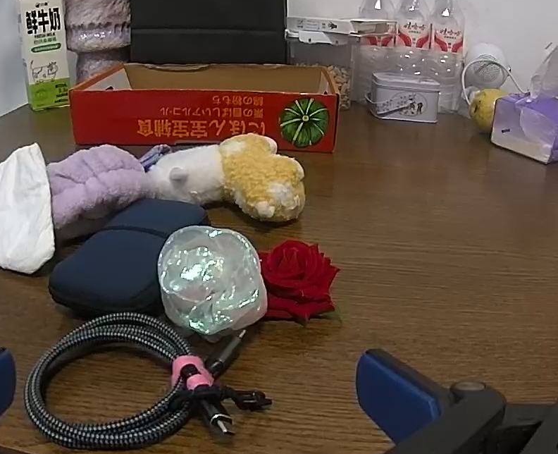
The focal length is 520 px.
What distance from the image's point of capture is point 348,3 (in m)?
0.843

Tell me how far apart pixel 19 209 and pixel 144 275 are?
130 mm

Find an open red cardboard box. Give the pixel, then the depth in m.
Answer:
[204, 115], 0.596 m

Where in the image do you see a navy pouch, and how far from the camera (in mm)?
(120, 260), 313 mm

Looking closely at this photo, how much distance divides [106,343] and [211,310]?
0.216ft

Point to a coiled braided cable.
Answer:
(116, 390)

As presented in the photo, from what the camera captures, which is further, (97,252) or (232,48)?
(232,48)

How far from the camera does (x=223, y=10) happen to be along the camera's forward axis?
2.494ft

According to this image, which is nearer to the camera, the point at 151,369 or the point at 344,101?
the point at 151,369

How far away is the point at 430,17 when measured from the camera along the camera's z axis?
816 millimetres

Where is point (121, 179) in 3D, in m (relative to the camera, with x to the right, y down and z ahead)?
(-0.119, -0.036, 0.385)

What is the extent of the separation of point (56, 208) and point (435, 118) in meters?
0.614

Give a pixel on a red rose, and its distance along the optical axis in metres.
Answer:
[297,278], 0.313 metres

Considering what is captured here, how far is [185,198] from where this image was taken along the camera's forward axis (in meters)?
0.433

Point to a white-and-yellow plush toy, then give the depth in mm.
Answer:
(243,175), 420 mm

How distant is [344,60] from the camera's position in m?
0.788

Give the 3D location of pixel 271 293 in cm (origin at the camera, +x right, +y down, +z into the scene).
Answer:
(-0.4, 4.0, 31.4)

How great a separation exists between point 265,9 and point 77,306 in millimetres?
605

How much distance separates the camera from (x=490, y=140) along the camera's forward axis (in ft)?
2.351

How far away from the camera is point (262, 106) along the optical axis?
58.9cm

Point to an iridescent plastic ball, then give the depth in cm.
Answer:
(211, 278), 26.4 cm

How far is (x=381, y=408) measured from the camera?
0.122 metres
